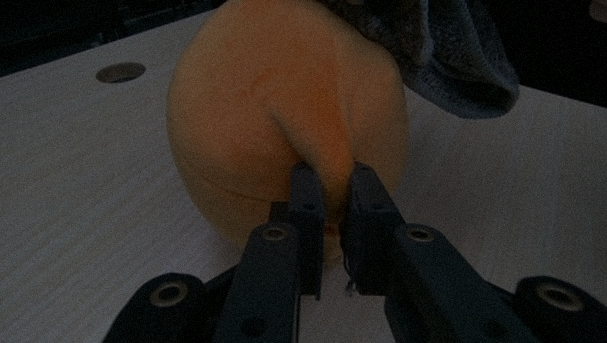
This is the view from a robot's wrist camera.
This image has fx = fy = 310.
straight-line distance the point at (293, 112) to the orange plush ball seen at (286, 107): 2 millimetres.
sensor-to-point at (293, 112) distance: 95 millimetres.
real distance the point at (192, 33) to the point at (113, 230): 324 millimetres.
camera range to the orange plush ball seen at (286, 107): 95 millimetres.
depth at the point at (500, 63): 143 millimetres.
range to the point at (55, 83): 315 millimetres.
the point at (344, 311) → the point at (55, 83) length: 355 millimetres.
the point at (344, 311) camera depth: 160 millimetres.
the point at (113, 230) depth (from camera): 190 millimetres.
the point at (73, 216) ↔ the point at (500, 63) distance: 256 millimetres.
